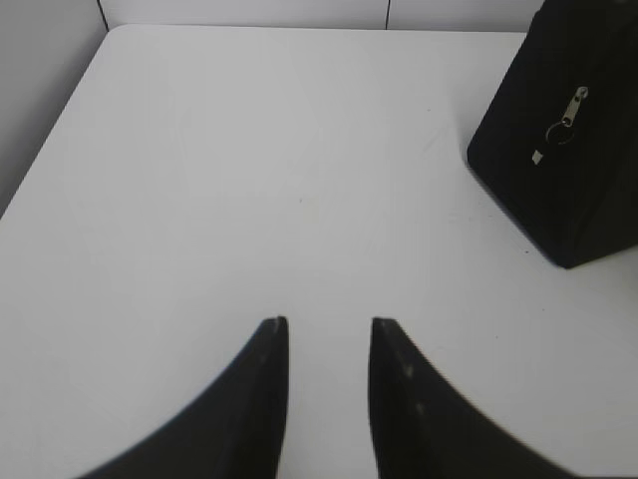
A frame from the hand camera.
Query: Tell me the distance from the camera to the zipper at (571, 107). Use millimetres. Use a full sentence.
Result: The camera sees the zipper at (571, 107) at a depth of 377 millimeters.
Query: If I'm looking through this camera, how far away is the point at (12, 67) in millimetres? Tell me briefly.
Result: The camera depth at the point at (12, 67) is 483 millimeters.
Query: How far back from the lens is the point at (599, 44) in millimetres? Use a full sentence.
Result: The distance from the camera to the point at (599, 44) is 343 millimeters.
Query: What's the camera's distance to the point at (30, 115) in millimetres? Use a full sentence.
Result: Seen from the camera, the point at (30, 115) lies at a depth of 513 millimeters.
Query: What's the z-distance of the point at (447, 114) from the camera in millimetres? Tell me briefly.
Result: The point at (447, 114) is at a depth of 551 millimeters.
